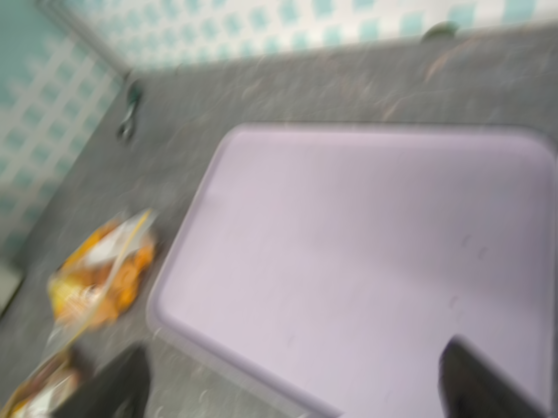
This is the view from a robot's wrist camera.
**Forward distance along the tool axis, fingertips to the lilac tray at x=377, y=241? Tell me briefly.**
Around 17.7cm forward.

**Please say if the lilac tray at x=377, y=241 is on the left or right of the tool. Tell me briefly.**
Hmm, right.

